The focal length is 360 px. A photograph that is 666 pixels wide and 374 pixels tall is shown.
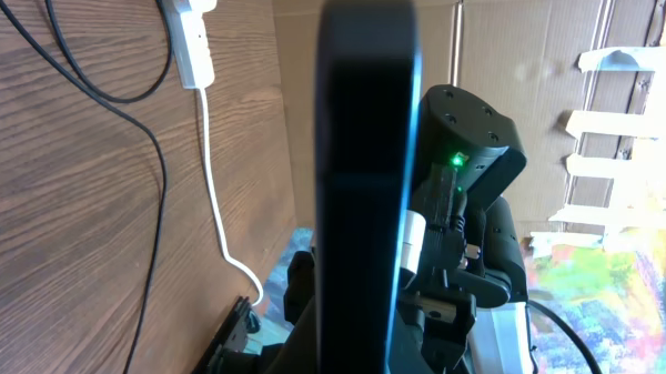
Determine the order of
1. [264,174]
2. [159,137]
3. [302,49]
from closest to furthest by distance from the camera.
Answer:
[159,137], [264,174], [302,49]

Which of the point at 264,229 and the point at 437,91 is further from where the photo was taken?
the point at 264,229

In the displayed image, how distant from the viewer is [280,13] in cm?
87.6

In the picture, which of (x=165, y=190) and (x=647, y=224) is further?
(x=647, y=224)

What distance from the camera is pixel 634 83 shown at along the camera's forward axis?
2.640 ft

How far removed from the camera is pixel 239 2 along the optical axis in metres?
0.697

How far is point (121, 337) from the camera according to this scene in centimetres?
41.9

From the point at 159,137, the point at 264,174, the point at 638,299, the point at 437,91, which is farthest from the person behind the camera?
the point at 638,299

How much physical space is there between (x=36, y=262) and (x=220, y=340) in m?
0.363

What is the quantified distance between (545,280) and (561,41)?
2.142 feet

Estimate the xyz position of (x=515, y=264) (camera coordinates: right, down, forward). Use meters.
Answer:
(0.128, 0.054, 0.251)

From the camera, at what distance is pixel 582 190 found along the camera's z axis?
0.920 meters

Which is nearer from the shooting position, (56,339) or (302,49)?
(56,339)

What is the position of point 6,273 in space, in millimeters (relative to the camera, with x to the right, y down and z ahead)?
(-270, 71, 297)

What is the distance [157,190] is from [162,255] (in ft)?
0.295

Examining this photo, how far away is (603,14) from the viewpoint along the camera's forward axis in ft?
2.509

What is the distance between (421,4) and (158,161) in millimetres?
671

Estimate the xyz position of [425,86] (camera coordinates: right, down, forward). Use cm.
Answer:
(22.8, -24.8, 88.3)

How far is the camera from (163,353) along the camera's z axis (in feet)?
1.617

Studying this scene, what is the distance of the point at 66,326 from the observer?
0.350 metres

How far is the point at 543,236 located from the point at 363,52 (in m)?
1.118

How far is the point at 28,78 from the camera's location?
1.022 ft

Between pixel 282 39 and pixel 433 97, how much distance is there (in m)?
0.776
